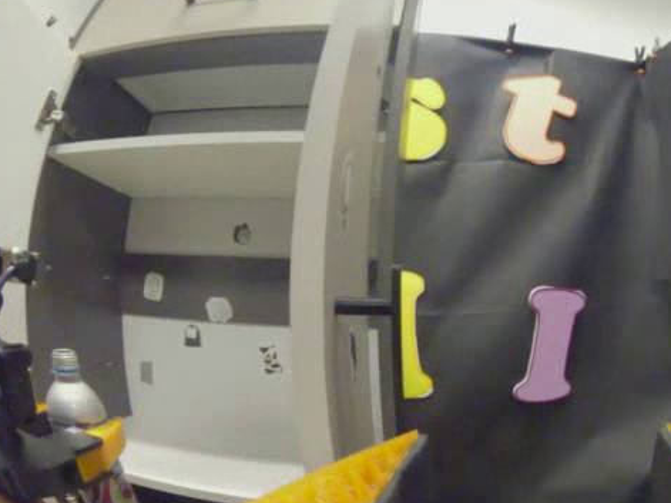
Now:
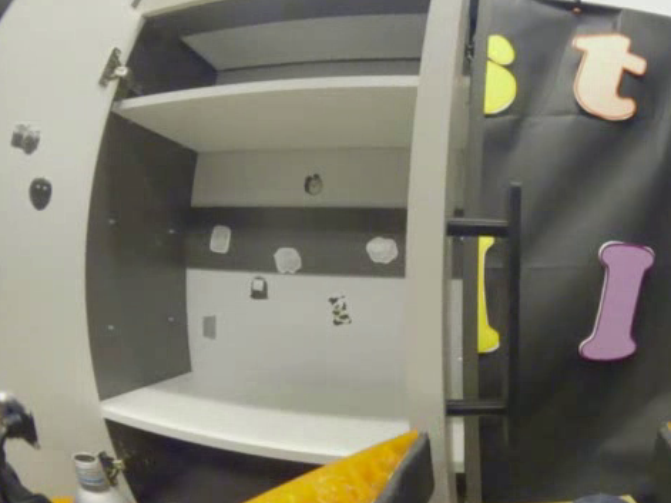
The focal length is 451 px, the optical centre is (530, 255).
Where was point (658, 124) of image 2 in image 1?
[588, 167]
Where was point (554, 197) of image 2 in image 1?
[484, 243]
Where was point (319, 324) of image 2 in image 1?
[252, 372]
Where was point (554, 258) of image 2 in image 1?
[485, 304]
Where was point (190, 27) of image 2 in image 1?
[124, 70]
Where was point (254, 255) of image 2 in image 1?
[186, 303]
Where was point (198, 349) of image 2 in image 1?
[137, 394]
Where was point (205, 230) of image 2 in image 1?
[139, 277]
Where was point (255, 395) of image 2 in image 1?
[194, 440]
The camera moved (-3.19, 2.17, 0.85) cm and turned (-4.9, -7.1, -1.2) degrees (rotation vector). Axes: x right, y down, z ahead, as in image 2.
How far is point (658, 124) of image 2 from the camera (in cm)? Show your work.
In image 1: (588, 167)
Lens distortion: too large to triangulate
Estimated depth: about 97.4 cm
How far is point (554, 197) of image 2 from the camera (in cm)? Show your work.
In image 1: (484, 243)
Lens distortion: too large to triangulate
Estimated depth: about 93.2 cm
